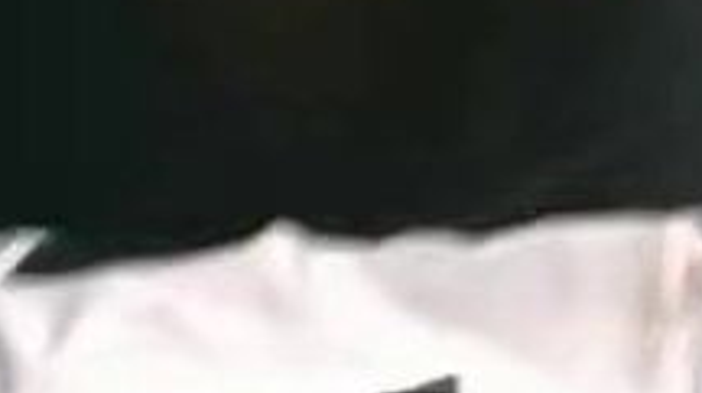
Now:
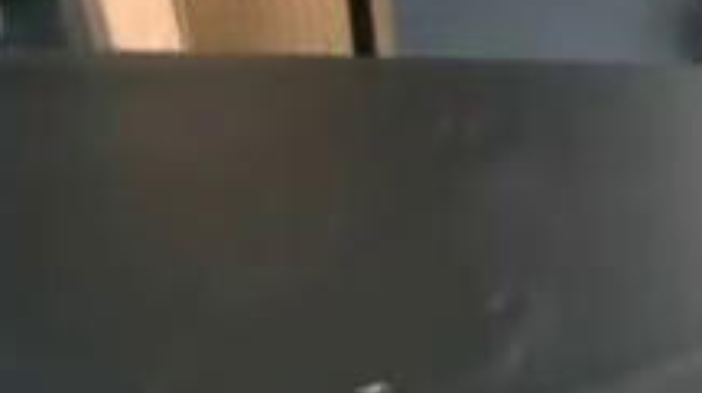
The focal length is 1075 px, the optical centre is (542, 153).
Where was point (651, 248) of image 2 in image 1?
[608, 22]
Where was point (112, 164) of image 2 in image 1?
out of view
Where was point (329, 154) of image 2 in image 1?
out of view
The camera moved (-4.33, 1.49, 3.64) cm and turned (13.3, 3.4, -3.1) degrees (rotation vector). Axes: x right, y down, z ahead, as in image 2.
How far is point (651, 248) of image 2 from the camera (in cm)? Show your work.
Same point in image 1: (608, 22)
Lens distortion: small
With the camera's turn undone = (608, 22) rotated by (-13.3, -3.4, 3.1) degrees = (544, 275)
Disparity in x = 544 - 651 = -107 px
Pixels from centre = 544 - 542 = 2 px
Depth = (focal length * move right - pixels from centre * move ahead) / disparity = (1075 * (-4.33) - 2 * 3.64) / (-107) = (-4654.75 - 7.28) / (-107) = -4662.03 / (-107) = 43.6 cm
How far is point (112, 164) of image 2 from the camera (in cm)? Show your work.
Same point in image 1: out of view, so can't triangulate
Depth by eye: about 53.0 cm
